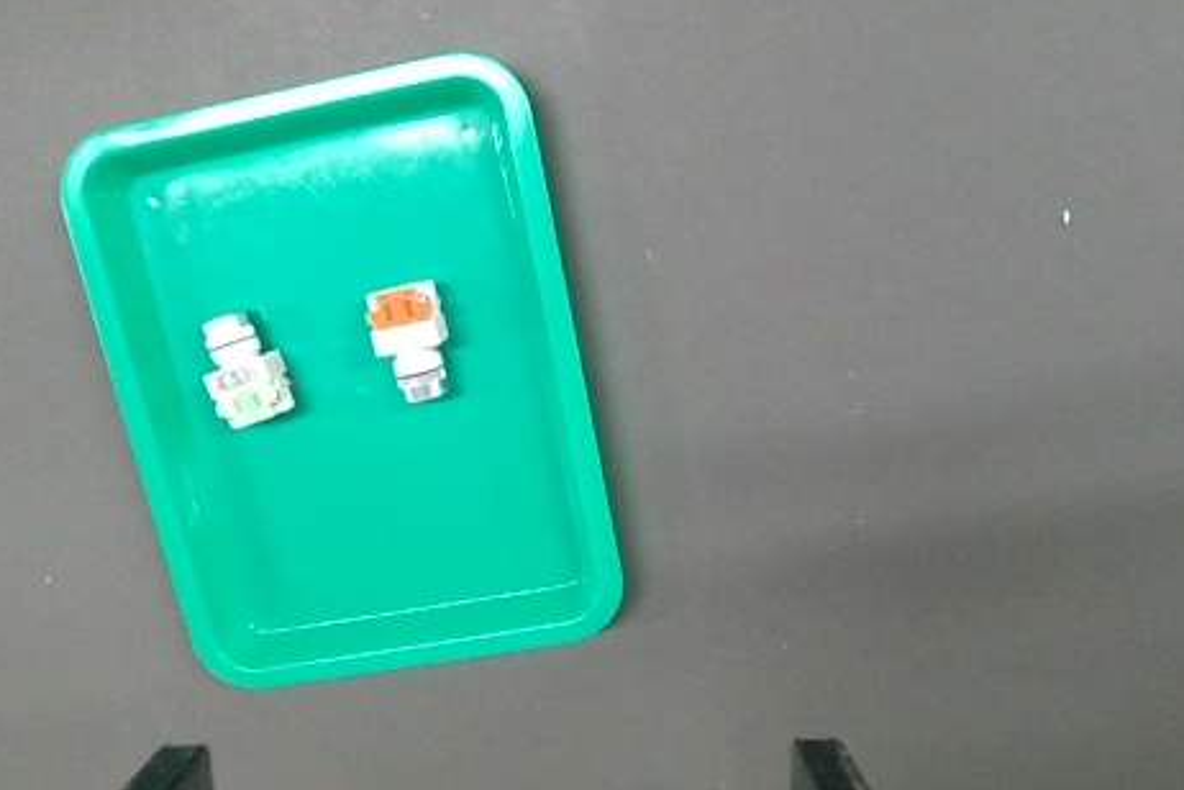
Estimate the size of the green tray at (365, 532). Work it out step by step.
Real size ≈ 33.0 cm
Edge pixels: (283, 94), (401, 664)
Apparent size = √((401 − 283)² + (664 − 94)²) = 582 px
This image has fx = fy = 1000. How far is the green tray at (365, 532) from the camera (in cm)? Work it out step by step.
Depth = focal length × real size / apparent size = 1000 × 33.0 / 582 = 56.7 cm
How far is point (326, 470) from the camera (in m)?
0.601
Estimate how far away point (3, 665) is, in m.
0.650
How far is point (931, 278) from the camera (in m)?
0.548
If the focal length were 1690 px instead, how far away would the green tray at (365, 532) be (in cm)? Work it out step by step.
Depth = focal length × real size / apparent size = 1690 × 33.0 / 582 = 95.8 cm
